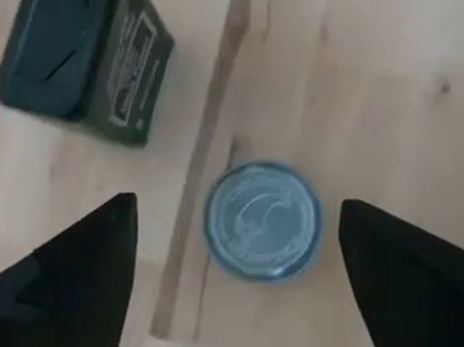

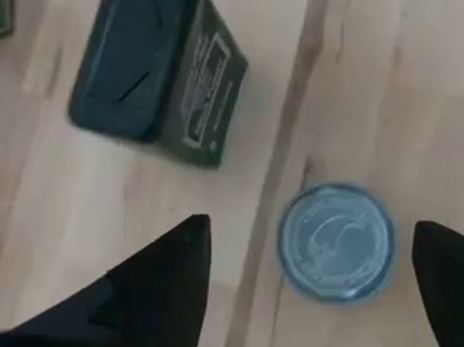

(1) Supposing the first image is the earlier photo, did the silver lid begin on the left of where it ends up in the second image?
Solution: yes
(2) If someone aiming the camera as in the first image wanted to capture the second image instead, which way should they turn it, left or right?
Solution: left
